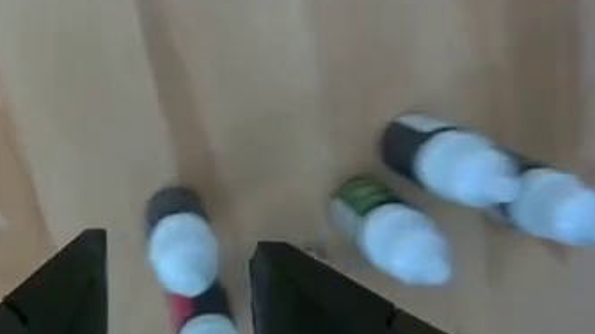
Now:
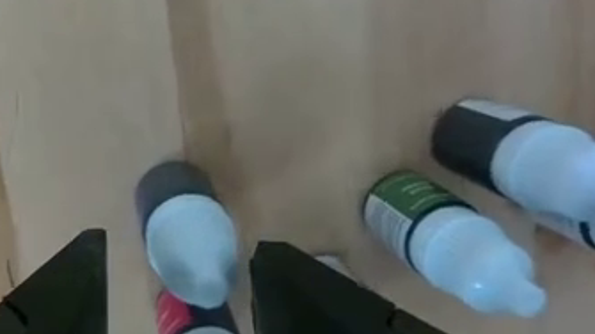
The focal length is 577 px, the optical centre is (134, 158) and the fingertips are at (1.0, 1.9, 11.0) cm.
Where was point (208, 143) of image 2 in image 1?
[197, 170]
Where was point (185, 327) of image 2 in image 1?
[189, 316]
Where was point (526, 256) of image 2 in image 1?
[440, 238]
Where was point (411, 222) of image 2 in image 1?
[360, 219]
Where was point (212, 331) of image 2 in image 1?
[209, 317]
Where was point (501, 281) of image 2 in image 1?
[420, 259]
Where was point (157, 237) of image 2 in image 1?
[158, 248]
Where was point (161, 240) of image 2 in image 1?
[161, 250]
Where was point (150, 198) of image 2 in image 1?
[151, 218]
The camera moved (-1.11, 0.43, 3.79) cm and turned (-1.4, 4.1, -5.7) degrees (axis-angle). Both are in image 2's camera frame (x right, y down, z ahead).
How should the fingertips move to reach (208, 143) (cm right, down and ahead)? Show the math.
Match in image 1: (197, 170)
Lens distortion: small
Without the rotation = (197, 170) rotated by (1.4, -4.1, 5.7) degrees = (155, 160)
Disparity in x = 155 − 208 = -53 px
Pixels from centre = 155 − 134 = 21 px
Depth = (focal length × move right − pixels from centre × move ahead) ÷ disparity = (577 × (-1.11) − 21 × 3.79) ÷ (-53) = (-640.47 − 79.59) ÷ (-53) = -720.06 ÷ (-53) = 13.6 cm
Right of the camera = (x − centre x) × depth ÷ focal length = (208 − 134) × 13.6 ÷ 577 = 1.7 cm
Down from the camera = (y − centre y) × depth ÷ focal length = (143 − 158) × 13.6 ÷ 577 = -0.4 cm
Offset = (right, down, depth) − fingertips = (1.7, -0.4, 13.6) − (1.0, 1.9, 11.0) = (0.7, -2.3, 2.6) cm
If I closed now, would that point be between the fingertips? no
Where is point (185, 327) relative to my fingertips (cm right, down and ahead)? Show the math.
Match in image 1: (189, 316)
Lens distortion: small
Without the rotation = (189, 316) rotated by (1.4, -4.1, 5.7) degrees = (132, 303)
Disparity in x = 132 − 185 = -53 px
Pixels from centre = 132 − 134 = -2 px
Depth = (focal length × move right − pixels from centre × move ahead) ÷ disparity = (577 × (-1.11) − (-2) × 3.79) ÷ (-53) = (-640.47 − (-7.58)) ÷ (-53) = -632.89 ÷ (-53) = 11.9 cm
Right of the camera = (x − centre x) × depth ÷ focal length = (185 − 134) × 11.9 ÷ 577 = 1.1 cm
Down from the camera = (y − centre y) × depth ÷ focal length = (327 − 158) × 11.9 ÷ 577 = 3.5 cm
Offset = (right, down, depth) − fingertips = (1.1, 3.5, 11.9) − (1.0, 1.9, 11.0) = (0.1, 1.6, 0.9) cm
If I closed now, would that point be between the fingertips? no
